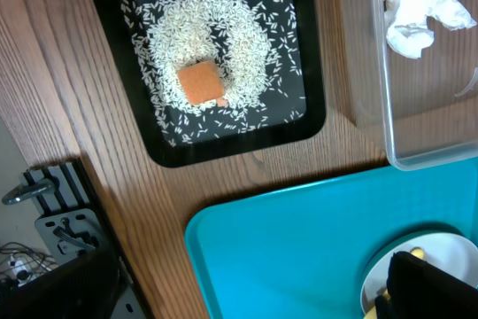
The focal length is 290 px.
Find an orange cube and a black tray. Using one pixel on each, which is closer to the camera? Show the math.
Orange cube: pixel (200, 80), depth: about 28.1 cm
Black tray: pixel (182, 155), depth: about 32.5 cm
Compare the depths: 28.1 < 32.5
Answer: orange cube
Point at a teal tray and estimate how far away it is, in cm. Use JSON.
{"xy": [284, 244], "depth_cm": 39.3}
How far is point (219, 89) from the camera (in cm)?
28.5
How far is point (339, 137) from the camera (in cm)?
34.7
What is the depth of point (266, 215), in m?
0.375
